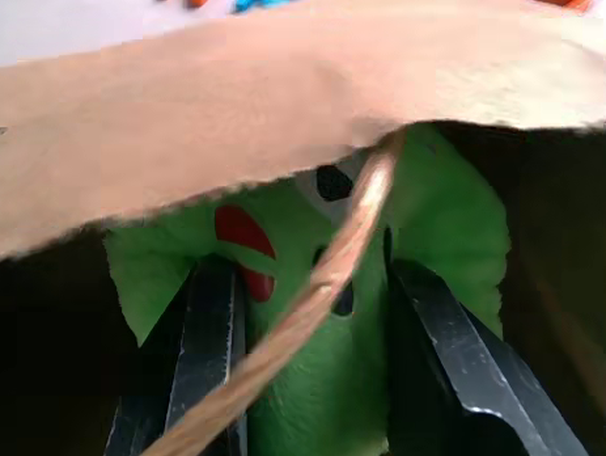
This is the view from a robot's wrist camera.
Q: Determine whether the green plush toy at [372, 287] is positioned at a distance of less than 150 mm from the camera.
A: Yes
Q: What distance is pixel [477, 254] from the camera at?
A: Approx. 95 mm
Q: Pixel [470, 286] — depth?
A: Approx. 94 mm
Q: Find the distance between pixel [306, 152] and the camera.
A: Approx. 67 mm
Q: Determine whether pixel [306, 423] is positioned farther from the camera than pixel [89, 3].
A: No
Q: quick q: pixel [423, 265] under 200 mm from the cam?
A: Yes
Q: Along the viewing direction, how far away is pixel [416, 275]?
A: Approx. 86 mm
